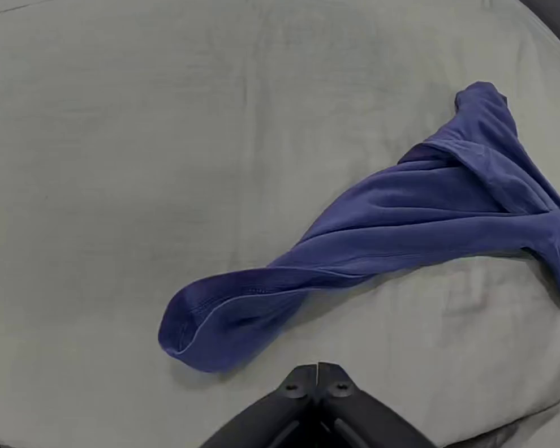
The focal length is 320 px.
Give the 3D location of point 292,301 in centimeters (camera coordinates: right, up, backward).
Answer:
(0.8, -5.1, -20.8)

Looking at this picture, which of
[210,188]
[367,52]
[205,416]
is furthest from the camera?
[367,52]

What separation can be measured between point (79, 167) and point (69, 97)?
100mm

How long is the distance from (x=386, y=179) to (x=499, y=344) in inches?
6.87

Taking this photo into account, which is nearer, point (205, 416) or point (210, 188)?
point (205, 416)

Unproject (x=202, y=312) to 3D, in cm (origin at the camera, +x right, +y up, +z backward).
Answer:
(-5.0, -5.5, -19.5)

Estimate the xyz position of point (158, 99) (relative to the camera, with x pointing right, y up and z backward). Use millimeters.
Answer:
(-119, 119, -284)

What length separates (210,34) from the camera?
0.342 meters

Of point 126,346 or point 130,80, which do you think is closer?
point 126,346

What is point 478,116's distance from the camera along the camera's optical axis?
0.295 meters

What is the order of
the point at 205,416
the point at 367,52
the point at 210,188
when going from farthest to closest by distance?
the point at 367,52, the point at 210,188, the point at 205,416

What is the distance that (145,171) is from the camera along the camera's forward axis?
246 mm

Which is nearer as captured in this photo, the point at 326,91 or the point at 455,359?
the point at 455,359

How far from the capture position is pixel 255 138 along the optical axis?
0.908 feet

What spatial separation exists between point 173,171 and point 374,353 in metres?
0.204

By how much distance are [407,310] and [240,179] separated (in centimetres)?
16.5

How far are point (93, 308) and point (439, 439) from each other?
261 mm

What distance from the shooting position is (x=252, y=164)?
0.862 ft

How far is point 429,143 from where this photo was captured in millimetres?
265

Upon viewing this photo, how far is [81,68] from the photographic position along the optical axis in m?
0.293

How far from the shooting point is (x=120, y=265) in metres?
0.210

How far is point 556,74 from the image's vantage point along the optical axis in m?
0.542

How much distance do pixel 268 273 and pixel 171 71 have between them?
0.783ft
